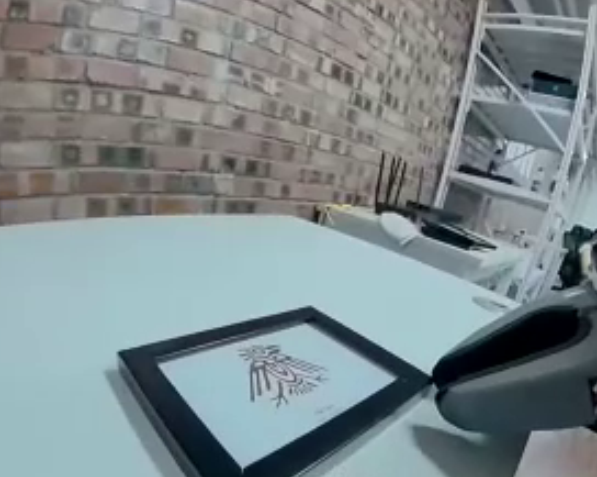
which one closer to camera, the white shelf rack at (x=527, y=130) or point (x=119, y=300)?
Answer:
point (x=119, y=300)
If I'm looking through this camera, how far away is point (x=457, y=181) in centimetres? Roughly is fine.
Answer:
189
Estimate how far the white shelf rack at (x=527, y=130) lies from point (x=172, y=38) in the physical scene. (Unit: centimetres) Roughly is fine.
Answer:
208
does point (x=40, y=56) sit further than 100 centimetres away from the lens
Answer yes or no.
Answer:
no
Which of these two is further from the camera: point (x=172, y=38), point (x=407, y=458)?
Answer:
point (x=172, y=38)
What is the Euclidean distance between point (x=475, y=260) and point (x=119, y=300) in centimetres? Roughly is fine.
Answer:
83
